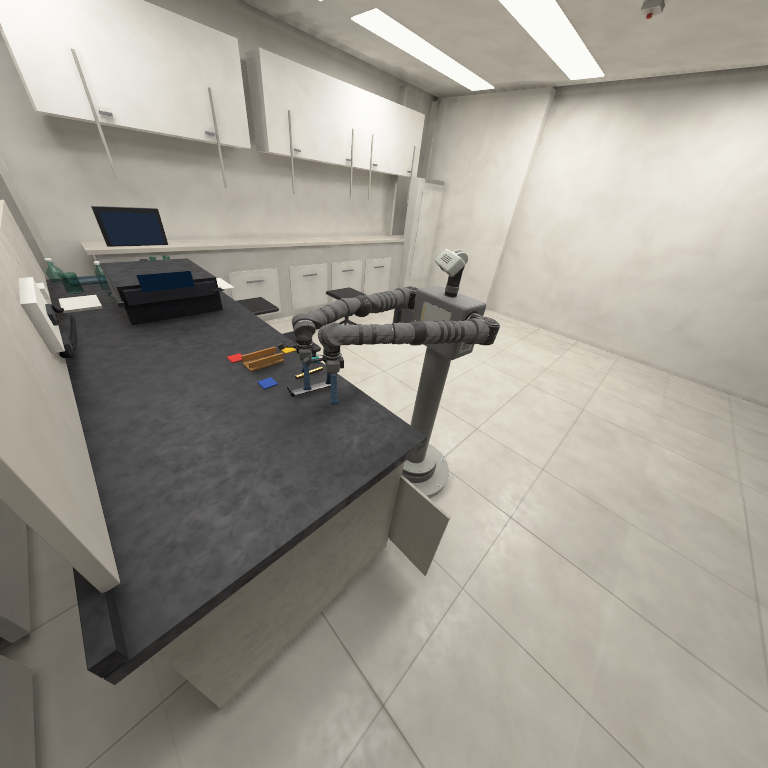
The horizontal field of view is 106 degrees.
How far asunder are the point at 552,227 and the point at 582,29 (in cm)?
211.4

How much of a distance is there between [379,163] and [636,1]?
9.306 ft

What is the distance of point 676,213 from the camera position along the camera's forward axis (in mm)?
3454

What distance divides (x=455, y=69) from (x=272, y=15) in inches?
85.68

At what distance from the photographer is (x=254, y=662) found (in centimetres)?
110.3

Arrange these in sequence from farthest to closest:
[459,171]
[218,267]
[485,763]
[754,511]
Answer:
[459,171], [218,267], [754,511], [485,763]

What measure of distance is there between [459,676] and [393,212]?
571.5 centimetres

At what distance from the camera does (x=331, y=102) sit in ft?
11.07

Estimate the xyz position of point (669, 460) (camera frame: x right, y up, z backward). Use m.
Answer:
(2.504, -0.671, -2.516)

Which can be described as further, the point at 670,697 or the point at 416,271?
the point at 416,271

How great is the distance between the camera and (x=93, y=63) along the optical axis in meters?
2.14

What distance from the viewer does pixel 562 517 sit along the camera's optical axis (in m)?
1.94

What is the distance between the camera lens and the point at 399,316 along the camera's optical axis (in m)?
4.13

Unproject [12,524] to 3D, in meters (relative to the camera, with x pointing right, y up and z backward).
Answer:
(-1.830, -0.692, -1.414)

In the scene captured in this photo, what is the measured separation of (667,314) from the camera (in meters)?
3.80

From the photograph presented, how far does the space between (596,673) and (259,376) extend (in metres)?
2.06

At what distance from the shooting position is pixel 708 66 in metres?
2.89

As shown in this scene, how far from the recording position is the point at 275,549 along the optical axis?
0.76 m

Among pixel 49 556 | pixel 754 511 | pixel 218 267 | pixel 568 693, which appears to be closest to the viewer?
pixel 568 693

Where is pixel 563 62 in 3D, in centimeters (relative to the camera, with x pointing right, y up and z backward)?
(196.2, 351.4, -313.7)

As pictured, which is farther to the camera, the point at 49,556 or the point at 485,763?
the point at 49,556

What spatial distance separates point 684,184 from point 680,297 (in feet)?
4.24

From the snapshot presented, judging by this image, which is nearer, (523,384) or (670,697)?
(670,697)
